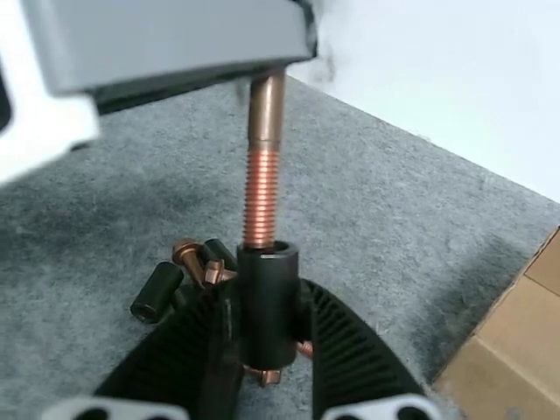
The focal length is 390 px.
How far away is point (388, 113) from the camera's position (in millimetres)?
491

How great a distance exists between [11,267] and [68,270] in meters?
0.032

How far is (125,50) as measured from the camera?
2.38 inches

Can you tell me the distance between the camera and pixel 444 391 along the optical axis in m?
0.212

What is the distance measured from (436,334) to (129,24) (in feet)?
0.808

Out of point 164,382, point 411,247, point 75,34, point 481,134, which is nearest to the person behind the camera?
point 75,34

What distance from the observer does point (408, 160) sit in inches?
16.84

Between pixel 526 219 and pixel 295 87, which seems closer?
pixel 526 219

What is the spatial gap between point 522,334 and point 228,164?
264mm

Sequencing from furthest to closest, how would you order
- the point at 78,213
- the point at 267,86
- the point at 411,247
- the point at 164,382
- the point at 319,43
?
the point at 319,43 > the point at 411,247 > the point at 78,213 > the point at 267,86 > the point at 164,382

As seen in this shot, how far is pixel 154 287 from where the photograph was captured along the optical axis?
0.226 meters

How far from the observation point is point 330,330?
0.100 m

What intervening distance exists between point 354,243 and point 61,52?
269 mm

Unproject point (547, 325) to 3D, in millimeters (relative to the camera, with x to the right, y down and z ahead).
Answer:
(176, 79, 271)

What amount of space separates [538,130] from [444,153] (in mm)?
93

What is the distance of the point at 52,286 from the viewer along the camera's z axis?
0.756ft

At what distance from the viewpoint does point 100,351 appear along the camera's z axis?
205 millimetres

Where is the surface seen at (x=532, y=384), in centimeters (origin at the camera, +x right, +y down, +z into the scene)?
(10.6, 7.6, 17.2)

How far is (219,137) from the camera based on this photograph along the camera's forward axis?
0.399 meters

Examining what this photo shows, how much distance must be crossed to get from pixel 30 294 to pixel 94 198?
0.092 metres

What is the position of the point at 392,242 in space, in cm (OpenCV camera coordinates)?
(8.1, 2.6, 31.4)

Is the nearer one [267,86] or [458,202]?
[267,86]
